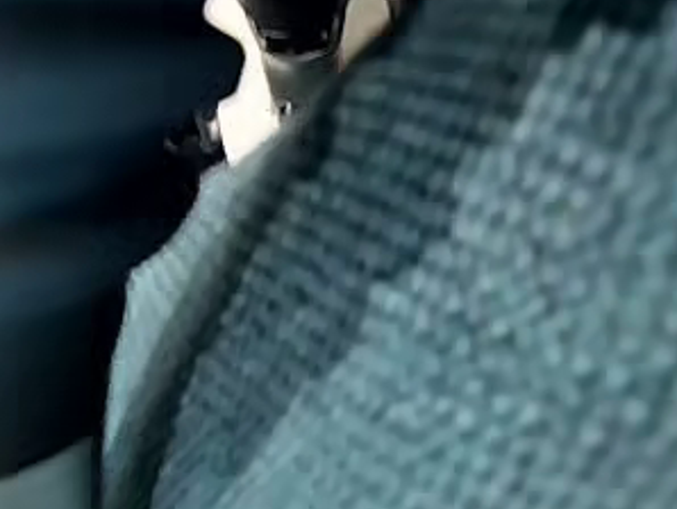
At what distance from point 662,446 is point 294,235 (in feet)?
0.122

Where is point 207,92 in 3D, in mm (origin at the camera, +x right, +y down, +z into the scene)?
(-11, -13, 62)

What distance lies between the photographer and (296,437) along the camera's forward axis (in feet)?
0.216

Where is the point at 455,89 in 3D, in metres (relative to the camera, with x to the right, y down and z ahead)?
(0.010, -0.014, 0.066)

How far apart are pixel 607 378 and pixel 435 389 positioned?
0.013 metres

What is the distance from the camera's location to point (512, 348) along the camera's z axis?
0.057m

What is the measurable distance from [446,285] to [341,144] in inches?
0.75

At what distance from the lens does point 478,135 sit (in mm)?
63

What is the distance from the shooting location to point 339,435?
0.207 feet

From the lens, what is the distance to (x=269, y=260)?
0.072m

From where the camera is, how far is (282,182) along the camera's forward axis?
0.075m

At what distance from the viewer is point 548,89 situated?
0.060 meters

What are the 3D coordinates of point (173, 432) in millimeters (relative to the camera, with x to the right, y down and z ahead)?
(-18, 19, 75)

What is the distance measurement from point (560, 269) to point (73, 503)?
50mm

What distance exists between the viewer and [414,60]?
7.2 cm

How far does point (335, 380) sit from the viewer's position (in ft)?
0.213
